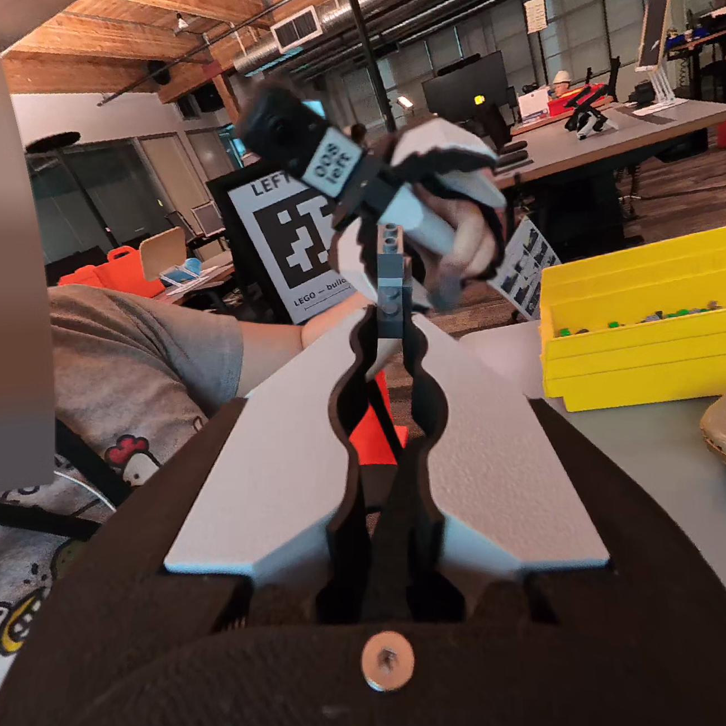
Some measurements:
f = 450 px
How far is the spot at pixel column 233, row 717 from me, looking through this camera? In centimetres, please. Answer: 4.9 cm
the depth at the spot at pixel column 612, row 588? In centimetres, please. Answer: 6.0 cm
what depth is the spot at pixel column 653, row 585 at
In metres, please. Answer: 0.059 m
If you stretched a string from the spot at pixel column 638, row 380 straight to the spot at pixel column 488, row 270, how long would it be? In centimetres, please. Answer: 24.4 cm
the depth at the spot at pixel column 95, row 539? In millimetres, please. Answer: 72 mm
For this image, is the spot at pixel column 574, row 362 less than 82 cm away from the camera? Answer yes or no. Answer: yes
